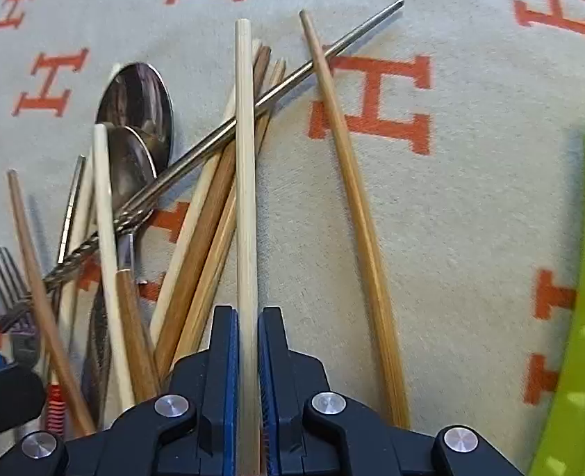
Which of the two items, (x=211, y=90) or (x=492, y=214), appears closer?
(x=492, y=214)

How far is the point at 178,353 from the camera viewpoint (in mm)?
143

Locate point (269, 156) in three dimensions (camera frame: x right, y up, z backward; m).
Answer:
(-0.008, 0.030, -0.159)

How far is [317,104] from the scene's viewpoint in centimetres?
16.0

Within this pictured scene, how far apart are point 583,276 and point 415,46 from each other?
10.9 centimetres

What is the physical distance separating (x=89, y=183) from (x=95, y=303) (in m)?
0.055

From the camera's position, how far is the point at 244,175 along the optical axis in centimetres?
13.8

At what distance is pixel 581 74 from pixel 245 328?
166mm

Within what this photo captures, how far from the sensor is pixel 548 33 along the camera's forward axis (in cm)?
14.6

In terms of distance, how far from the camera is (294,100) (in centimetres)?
16.2

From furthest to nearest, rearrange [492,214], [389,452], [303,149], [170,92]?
[170,92] > [303,149] > [492,214] > [389,452]

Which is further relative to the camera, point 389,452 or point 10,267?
point 10,267

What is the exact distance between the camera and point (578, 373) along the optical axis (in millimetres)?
104

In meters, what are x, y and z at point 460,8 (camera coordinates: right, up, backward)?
(0.077, 0.098, -0.157)

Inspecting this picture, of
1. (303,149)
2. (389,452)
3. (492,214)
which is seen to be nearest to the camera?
(389,452)

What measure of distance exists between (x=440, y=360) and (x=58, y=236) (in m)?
0.163

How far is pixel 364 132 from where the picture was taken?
153 millimetres

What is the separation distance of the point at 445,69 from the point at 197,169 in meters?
0.107

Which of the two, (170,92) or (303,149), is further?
(170,92)

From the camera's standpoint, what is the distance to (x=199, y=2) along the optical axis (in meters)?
0.188

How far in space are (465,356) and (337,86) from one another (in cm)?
11.0

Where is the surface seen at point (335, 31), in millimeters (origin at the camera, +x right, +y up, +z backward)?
(20, 87, -166)

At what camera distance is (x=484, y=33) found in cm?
15.2
